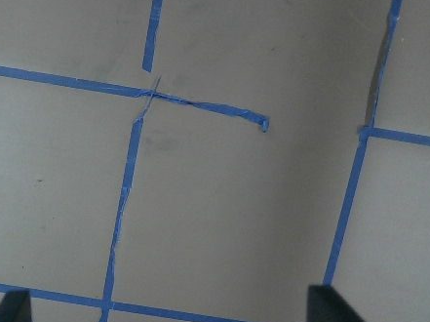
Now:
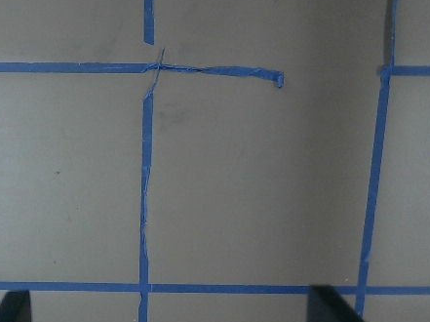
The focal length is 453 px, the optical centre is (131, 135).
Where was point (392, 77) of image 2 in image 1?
[370, 138]
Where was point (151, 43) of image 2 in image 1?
[148, 70]
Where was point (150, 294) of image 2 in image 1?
[111, 311]
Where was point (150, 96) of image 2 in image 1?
[140, 120]
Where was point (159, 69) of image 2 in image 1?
[152, 96]
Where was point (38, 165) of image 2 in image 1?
[21, 170]
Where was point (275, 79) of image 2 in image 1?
[260, 123]
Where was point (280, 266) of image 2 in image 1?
[239, 302]
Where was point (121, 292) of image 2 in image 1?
[83, 305]
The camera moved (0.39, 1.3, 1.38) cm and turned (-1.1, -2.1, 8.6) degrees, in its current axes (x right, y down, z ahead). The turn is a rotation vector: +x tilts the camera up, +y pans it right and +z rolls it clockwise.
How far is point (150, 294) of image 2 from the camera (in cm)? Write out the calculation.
Match in image 1: (111, 311)
Lens distortion: small
With the camera's turn undone = (111, 311) rotated by (1.1, 2.1, -8.6) degrees = (153, 301)
Disparity in y = 301 - 294 = 7 px, too small to triangulate
Depth ≈ 49.7 cm
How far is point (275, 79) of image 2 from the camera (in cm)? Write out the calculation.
Match in image 1: (260, 123)
Lens distortion: small
With the camera's turn undone = (260, 123) rotated by (1.1, 2.1, -8.6) degrees = (274, 93)
Disparity in y = 93 - 79 = 14 px
Pixels from centre = 93 - 135 = -42 px
Depth = (focal length * move down - pixels from centre * move ahead) / disparity = (453 * 1.3 - (-42) * 1.38) / 14 = (588.9 - (-57.96)) / 14 = 646.86 / 14 = 46.2 cm
